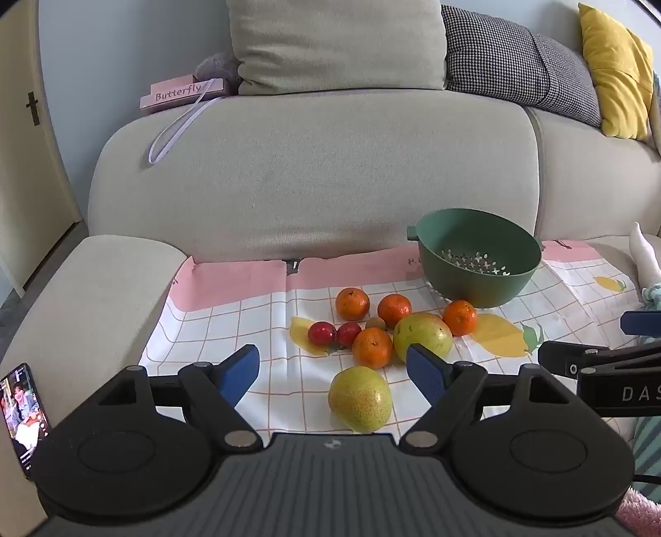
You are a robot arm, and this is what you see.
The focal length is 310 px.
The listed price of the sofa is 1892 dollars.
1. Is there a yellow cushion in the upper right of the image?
Yes, a yellow cushion is visible in the upper right.
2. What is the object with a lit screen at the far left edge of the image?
A smartphone
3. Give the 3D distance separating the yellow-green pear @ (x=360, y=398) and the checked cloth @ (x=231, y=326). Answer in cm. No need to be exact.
23 centimetres
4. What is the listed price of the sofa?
1892 dollars
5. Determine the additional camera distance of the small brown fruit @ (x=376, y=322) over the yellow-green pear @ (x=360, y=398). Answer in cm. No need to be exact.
11 centimetres
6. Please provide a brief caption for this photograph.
Fruit and a green colander on a sofa
